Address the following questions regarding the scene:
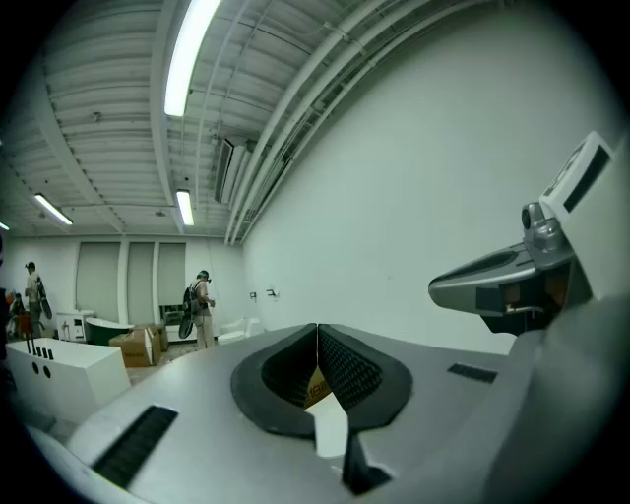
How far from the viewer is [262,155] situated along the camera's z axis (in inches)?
65.51

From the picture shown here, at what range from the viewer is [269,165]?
5.590 ft

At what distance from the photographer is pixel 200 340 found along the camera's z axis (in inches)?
79.73

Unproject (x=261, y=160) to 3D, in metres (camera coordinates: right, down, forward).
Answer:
(-0.742, -1.216, 1.740)

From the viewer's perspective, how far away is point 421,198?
0.689m

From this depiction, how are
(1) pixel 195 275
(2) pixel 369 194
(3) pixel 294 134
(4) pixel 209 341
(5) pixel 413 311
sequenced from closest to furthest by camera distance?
(5) pixel 413 311, (2) pixel 369 194, (3) pixel 294 134, (4) pixel 209 341, (1) pixel 195 275

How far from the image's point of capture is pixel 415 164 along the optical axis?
2.272 feet

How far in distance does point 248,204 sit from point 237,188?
35.2cm

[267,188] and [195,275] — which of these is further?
[195,275]

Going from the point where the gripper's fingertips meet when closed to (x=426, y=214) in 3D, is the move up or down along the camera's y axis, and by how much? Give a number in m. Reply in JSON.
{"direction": "up", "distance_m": 0.253}

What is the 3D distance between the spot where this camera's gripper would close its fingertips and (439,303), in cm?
12.2

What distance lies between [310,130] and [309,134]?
0.249ft

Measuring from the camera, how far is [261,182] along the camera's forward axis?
199.6 centimetres

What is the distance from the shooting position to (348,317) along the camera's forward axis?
3.528 ft

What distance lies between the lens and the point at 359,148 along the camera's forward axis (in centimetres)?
100.0

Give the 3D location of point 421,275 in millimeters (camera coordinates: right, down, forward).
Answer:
(558, 125, 693)

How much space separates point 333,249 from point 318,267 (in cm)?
24.9

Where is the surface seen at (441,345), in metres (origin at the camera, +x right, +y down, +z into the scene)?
(0.644, 0.484, 0.560)

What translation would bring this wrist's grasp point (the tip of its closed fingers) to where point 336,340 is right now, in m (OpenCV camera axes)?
(0.004, 0.003, -0.024)

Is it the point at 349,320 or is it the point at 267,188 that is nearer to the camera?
the point at 349,320

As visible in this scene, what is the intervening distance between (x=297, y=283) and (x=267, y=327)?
1.418m

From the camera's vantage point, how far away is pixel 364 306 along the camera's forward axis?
97.0 centimetres

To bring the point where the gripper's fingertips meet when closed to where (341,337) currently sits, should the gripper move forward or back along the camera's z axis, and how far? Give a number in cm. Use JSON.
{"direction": "back", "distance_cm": 2.3}

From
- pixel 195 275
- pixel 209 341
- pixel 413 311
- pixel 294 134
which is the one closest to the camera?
pixel 413 311

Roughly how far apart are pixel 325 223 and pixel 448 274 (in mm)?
1212

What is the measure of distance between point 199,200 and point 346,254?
9.997 feet

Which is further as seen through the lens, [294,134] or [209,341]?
[209,341]
